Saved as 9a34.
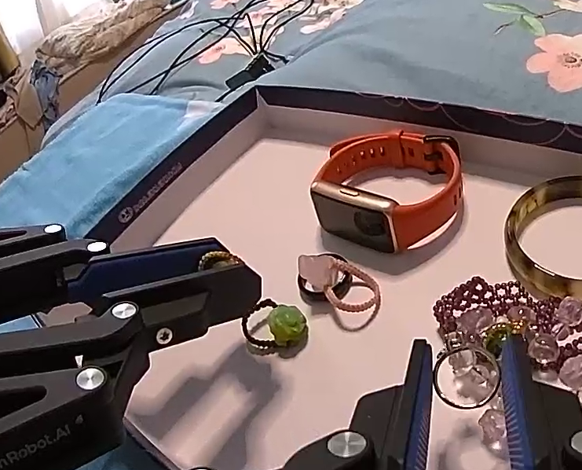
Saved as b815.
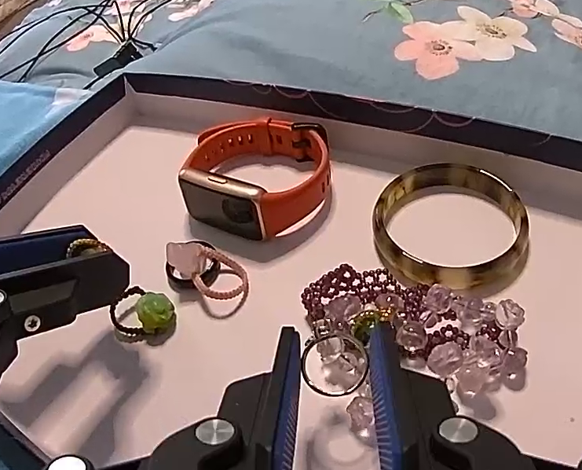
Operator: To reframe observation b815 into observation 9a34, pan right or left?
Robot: Left.
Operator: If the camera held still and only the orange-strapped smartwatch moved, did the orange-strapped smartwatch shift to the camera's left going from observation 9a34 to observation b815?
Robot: Yes.
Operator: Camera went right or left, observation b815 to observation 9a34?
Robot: Left.
